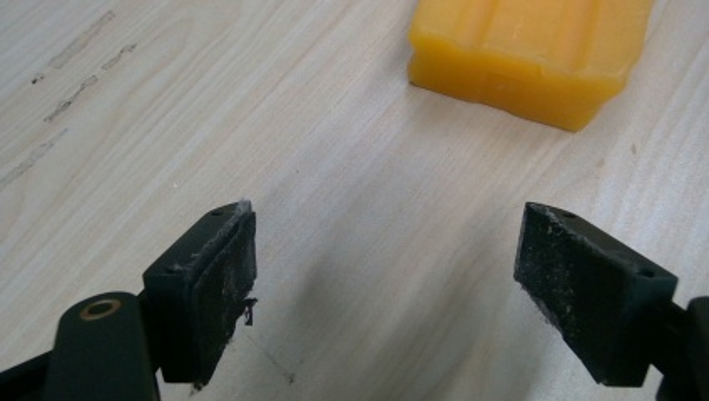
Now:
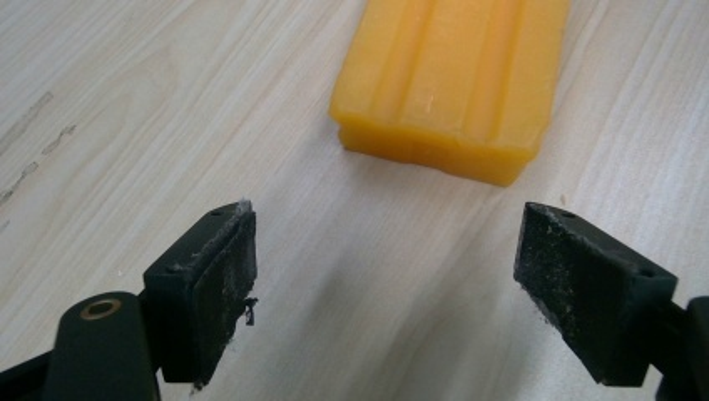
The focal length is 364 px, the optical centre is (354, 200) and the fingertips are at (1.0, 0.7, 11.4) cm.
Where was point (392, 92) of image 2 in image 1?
[478, 12]
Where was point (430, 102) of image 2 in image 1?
[515, 28]
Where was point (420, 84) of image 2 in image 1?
[508, 4]
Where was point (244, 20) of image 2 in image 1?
out of view
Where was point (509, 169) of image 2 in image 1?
[586, 108]
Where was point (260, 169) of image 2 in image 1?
[322, 98]
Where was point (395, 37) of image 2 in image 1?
out of view
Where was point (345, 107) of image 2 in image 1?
[427, 28]
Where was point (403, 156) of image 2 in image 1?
[472, 93]
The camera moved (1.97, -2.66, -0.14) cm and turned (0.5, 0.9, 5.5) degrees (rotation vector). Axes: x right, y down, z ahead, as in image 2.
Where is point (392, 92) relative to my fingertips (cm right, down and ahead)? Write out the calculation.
In image 1: (478, 12)
Lens distortion: small
Without the rotation = (478, 12) rotated by (-0.5, -0.9, -5.5) degrees = (453, 6)
Parallax in y = 6 - 92 = -86 px
Pixels from centre = 6 - 200 = -194 px
Depth = (focal length * move down - pixels from centre * move ahead) / parallax = (364 * (-2.66) - (-194) * (-0.14)) / (-86) = (-968.24 - 27.16) / (-86) = -995.4 / (-86) = 11.6 cm
Right of the camera = (x - centre x) * depth / focal length = (392 - 354) * 11.6 / 364 = 1.2 cm
Down from the camera = (y - centre y) * depth / focal length = (92 - 200) * 11.6 / 364 = -3.4 cm
Offset = (right, down, depth) - fingertips = (1.2, -3.4, 11.6) - (1.0, 0.7, 11.4) = (0.2, -4.1, 0.2) cm
Between the fingers? no
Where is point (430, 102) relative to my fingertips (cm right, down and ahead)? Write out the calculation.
In image 1: (515, 28)
Lens distortion: small
Without the rotation = (515, 28) rotated by (-0.5, -0.9, -5.5) degrees = (491, 19)
Parallax in y = 19 - 102 = -83 px
Pixels from centre = 19 - 200 = -181 px
Depth = (focal length * move down - pixels from centre * move ahead) / parallax = (364 * (-2.66) - (-181) * (-0.14)) / (-83) = (-968.24 - 25.34) / (-83) = -993.58 / (-83) = 12.0 cm
Right of the camera = (x - centre x) * depth / focal length = (430 - 354) * 12.0 / 364 = 2.5 cm
Down from the camera = (y - centre y) * depth / focal length = (102 - 200) * 12.0 / 364 = -3.2 cm
Offset = (right, down, depth) - fingertips = (2.5, -3.2, 12.0) - (1.0, 0.7, 11.4) = (1.5, -3.9, 0.6) cm
Between the fingers? no
